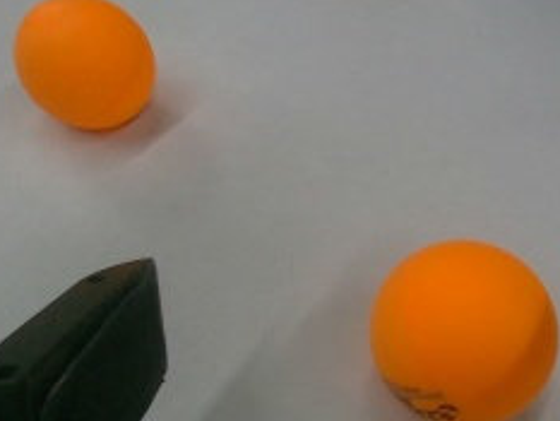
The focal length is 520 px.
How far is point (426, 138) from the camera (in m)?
0.182
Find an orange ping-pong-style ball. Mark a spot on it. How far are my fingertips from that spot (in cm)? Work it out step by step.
Where the fingertips would meet: at (386, 282), depth ≈ 11.4 cm
Orange ping-pong-style ball: at (462, 325), depth ≈ 9.8 cm
Ahead = object depth − fingertip depth = 9.8 − 11.4 = -1.6 cm
Right of the fingertips ≈ 1.3 cm
Down from the fingertips ≈ 0.7 cm
Straight-line distance = √(ahead² + right² + down²) = √((-1.6)² + 1.3² + 0.7²) = 2.2 cm
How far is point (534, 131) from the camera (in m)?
0.189
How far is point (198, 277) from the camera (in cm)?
14.2
